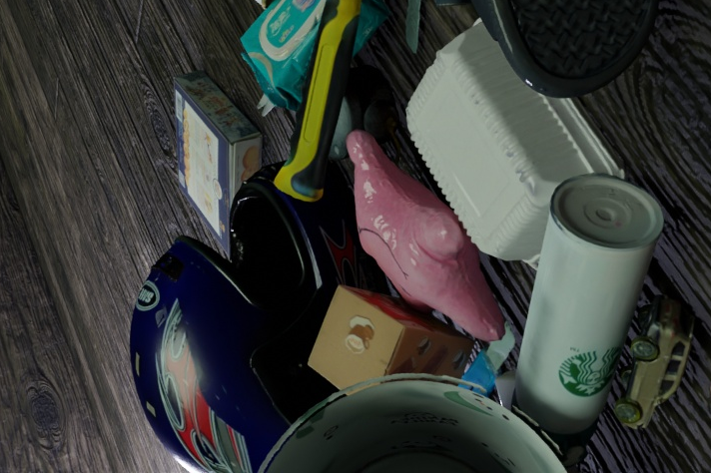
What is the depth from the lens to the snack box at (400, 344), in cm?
79.1
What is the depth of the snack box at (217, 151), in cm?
117.9
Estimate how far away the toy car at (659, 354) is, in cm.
57.8
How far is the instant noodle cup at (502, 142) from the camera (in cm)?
65.6
